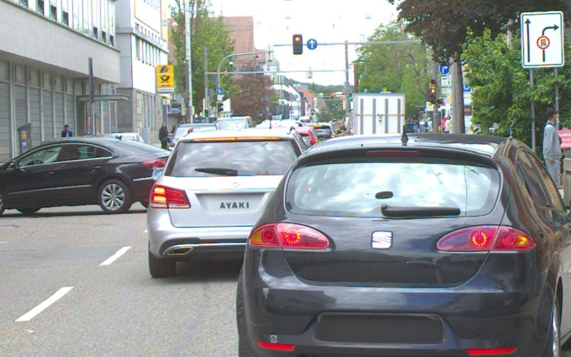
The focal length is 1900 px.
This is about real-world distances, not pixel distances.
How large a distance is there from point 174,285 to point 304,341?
8887mm

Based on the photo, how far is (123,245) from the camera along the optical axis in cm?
2572

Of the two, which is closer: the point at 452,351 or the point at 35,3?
the point at 452,351

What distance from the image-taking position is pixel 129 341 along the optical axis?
13.6 metres

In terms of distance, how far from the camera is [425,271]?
9.43 metres

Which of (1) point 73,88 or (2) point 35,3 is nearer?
(2) point 35,3

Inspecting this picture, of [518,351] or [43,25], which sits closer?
[518,351]

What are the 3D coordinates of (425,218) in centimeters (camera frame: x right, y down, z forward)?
(70, 20, 953)

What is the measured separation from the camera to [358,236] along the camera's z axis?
31.3 ft

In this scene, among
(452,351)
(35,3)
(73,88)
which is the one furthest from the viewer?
(73,88)

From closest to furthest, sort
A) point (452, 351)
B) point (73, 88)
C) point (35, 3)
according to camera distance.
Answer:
point (452, 351), point (35, 3), point (73, 88)

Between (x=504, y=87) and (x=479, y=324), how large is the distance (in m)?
31.7

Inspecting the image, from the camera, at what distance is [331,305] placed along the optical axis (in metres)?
9.43

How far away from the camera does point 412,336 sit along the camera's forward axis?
9.44 meters

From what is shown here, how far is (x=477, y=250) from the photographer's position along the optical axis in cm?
922

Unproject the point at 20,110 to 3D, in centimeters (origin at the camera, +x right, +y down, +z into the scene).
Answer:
(-885, -225, 6357)

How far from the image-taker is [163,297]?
17.2 metres

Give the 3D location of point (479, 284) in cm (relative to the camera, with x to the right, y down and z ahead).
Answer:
(97, 52, 945)

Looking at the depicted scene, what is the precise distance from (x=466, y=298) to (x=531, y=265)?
38cm

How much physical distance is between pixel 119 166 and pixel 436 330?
25.7 m

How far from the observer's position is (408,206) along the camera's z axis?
10099 mm

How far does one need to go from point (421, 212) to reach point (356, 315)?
90cm

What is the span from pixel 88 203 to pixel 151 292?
17.6 meters
